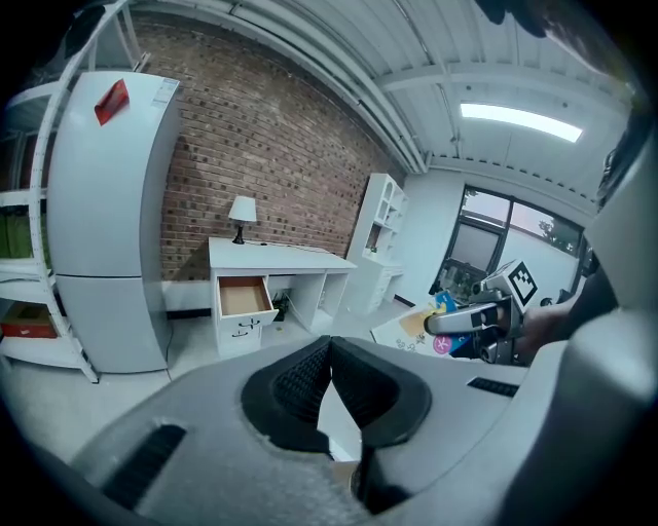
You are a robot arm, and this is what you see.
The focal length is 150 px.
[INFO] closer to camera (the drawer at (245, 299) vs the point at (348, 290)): the drawer at (245, 299)
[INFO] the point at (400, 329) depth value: 0.20 m
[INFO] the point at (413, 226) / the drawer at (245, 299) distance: 2.98 m
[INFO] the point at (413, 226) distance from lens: 2.75 m
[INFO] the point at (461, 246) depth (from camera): 2.53 m
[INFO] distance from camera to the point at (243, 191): 1.16 m
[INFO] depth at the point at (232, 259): 0.83 m
